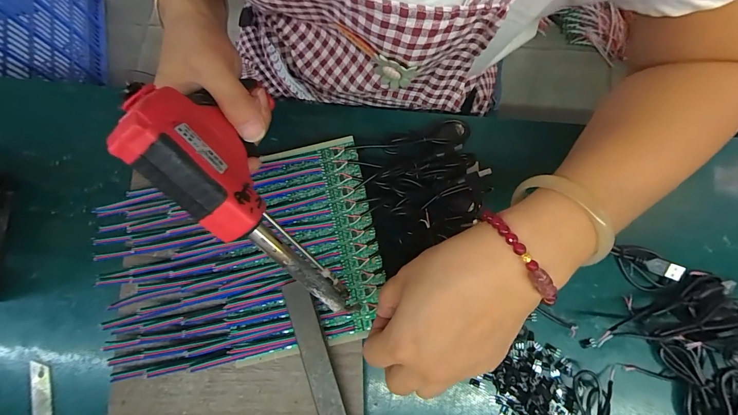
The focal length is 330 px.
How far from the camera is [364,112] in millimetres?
337

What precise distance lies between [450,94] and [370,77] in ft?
0.271

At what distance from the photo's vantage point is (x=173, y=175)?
0.172 meters

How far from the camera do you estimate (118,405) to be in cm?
26.3

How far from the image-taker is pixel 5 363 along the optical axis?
302 millimetres

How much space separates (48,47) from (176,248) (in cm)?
109.2

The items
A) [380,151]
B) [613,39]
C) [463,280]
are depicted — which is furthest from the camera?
[613,39]

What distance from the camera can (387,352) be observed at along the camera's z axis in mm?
200

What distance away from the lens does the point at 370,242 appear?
0.276m

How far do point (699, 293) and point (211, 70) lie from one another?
406mm

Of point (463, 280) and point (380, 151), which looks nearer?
point (463, 280)

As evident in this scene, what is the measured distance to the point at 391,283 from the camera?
22.8 centimetres

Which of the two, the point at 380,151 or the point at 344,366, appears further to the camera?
the point at 380,151

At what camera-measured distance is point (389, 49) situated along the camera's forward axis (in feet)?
0.742

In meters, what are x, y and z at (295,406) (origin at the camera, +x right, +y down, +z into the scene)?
(-0.057, 0.154, 0.259)

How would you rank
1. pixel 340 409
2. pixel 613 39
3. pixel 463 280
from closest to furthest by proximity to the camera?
pixel 463 280
pixel 340 409
pixel 613 39

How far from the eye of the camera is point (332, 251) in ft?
0.908

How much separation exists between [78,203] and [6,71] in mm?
804

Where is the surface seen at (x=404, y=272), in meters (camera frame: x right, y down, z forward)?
(0.023, 0.043, 0.219)

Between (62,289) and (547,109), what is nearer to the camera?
(62,289)

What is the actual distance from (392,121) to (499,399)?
10.38 inches

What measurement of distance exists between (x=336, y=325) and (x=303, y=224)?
87 mm

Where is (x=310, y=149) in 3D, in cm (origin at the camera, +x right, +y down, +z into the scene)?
(-5.1, -5.1, 29.2)
